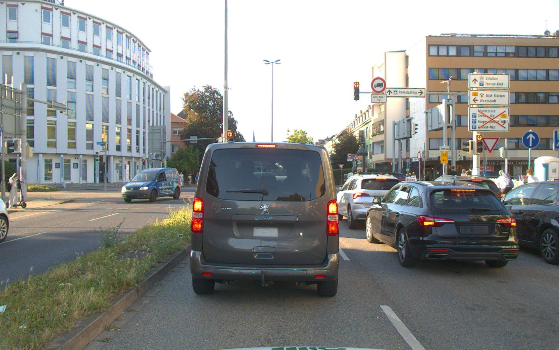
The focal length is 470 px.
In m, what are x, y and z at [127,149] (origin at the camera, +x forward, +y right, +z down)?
(66.88, -22.29, -3.11)

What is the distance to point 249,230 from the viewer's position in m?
5.45

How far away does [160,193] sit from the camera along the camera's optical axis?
2637 cm

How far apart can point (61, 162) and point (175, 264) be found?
185 feet

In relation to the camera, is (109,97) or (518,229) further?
(109,97)

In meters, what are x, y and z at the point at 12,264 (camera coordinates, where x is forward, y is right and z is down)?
(8.21, -4.74, 1.53)

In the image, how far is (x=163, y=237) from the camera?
970 centimetres

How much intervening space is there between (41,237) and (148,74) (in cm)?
7191

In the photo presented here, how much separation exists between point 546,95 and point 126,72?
187ft

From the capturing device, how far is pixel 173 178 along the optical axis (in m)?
28.0

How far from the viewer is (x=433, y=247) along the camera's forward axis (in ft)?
23.8

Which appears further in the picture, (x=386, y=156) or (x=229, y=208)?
(x=386, y=156)

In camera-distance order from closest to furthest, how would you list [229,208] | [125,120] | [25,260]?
[229,208] < [25,260] < [125,120]

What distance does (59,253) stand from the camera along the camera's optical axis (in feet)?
30.2

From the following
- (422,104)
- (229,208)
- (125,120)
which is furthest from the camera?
(125,120)

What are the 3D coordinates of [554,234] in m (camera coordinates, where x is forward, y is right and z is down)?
(8.58, 4.94, 1.09)

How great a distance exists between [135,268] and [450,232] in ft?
15.5

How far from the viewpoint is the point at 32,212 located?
20.6 meters

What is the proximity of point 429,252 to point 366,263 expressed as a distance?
4.24ft

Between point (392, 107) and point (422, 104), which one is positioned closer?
point (422, 104)

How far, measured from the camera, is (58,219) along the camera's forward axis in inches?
645

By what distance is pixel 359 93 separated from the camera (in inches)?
875

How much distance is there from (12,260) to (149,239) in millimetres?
2434
